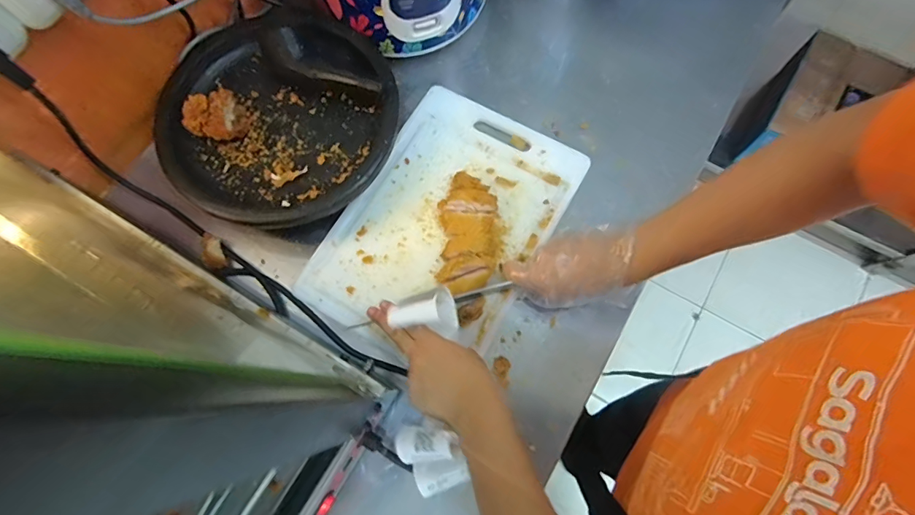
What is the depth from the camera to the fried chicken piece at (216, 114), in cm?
55.5
